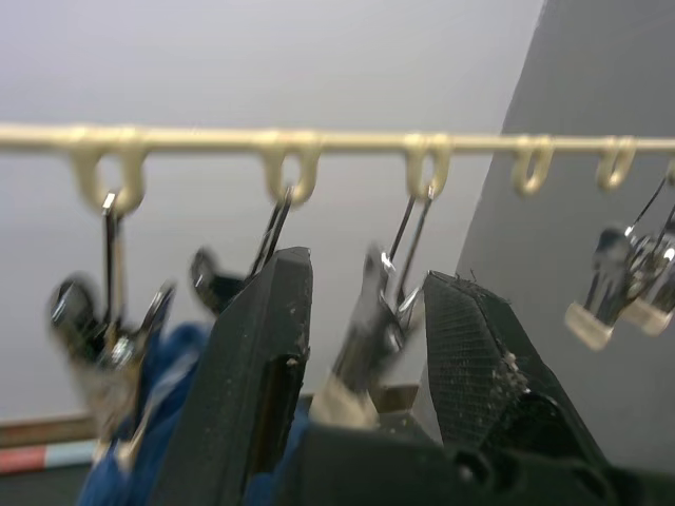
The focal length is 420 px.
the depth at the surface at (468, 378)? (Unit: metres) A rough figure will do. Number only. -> 0.07
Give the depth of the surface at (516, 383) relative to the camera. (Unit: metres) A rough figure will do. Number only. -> 0.06
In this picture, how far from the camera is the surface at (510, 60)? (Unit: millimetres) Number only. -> 795
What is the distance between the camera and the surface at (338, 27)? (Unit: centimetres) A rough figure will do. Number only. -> 66
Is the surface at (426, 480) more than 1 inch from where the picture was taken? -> Yep
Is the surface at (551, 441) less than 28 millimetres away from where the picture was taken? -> Nope
